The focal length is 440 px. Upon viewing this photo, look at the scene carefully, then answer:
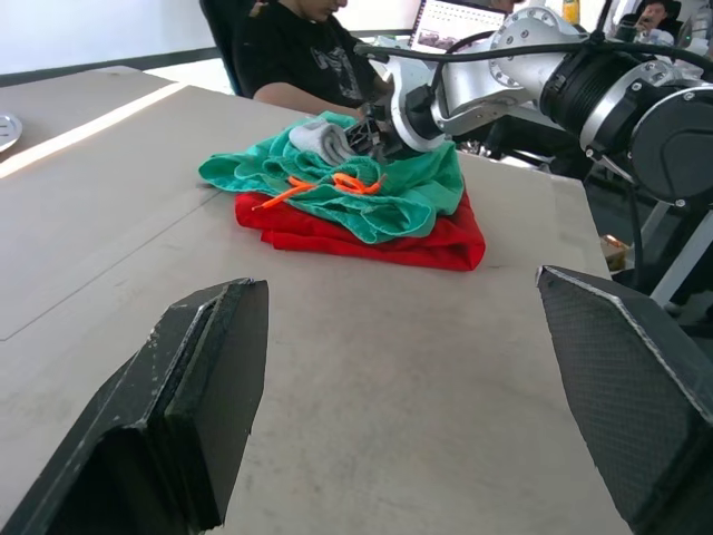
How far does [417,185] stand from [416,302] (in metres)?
0.147

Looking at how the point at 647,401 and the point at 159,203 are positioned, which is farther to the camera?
the point at 159,203

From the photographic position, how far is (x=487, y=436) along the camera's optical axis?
24.0 centimetres

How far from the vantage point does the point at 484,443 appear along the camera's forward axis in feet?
0.772

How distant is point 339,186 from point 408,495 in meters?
0.247

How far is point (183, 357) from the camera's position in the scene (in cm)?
6.4

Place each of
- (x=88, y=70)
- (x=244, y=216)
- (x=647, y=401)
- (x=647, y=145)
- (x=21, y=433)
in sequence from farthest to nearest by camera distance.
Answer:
(x=88, y=70) → (x=244, y=216) → (x=647, y=145) → (x=21, y=433) → (x=647, y=401)

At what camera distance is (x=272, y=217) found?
36.6cm

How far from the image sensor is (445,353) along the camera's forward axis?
291 mm

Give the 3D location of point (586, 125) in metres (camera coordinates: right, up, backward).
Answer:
(0.154, 0.094, -0.293)

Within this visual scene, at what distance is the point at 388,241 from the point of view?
37.8 cm

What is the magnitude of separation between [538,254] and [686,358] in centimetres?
38.9

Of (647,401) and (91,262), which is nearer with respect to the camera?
(647,401)

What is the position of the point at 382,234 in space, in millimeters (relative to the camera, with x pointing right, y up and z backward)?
(21, 25, -363)

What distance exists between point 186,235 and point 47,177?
18.0 cm

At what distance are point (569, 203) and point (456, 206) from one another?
212 mm

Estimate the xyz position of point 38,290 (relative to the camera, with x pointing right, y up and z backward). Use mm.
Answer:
(-213, -17, -290)

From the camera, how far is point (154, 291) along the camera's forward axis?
0.304m

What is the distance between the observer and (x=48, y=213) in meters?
0.371

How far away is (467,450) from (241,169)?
1.036ft

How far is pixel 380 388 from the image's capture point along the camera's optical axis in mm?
260

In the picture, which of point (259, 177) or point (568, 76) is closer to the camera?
point (568, 76)

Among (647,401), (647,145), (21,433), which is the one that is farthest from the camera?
(647,145)
